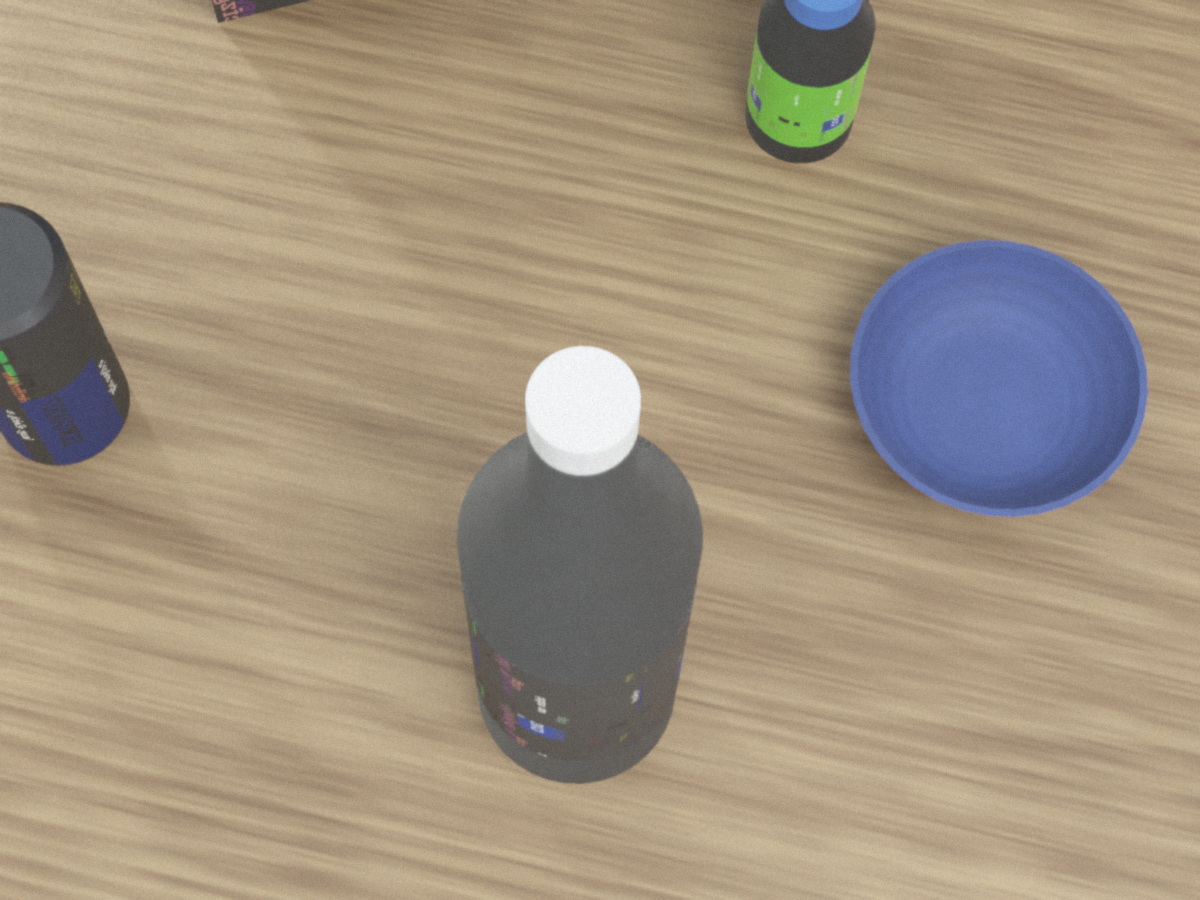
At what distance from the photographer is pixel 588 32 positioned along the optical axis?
0.994m

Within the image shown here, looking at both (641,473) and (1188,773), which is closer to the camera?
(641,473)

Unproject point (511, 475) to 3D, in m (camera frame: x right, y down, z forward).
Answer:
(-0.026, 0.007, 0.686)

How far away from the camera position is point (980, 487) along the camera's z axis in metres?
0.917

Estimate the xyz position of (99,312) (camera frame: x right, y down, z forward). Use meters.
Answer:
(-0.202, -0.056, 0.946)

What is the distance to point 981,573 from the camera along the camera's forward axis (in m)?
0.914

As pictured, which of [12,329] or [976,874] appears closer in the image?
[12,329]

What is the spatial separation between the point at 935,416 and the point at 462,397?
7.43 inches

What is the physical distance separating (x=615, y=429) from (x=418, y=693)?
0.309m

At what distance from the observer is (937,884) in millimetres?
872

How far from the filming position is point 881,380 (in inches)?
36.54

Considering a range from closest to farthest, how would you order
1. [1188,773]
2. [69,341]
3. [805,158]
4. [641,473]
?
[641,473] < [69,341] < [1188,773] < [805,158]

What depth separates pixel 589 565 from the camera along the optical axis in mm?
678

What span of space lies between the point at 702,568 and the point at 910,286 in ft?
0.460

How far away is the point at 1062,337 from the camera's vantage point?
939 mm

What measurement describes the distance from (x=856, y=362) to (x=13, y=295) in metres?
0.321

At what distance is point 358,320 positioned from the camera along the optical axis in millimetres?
947
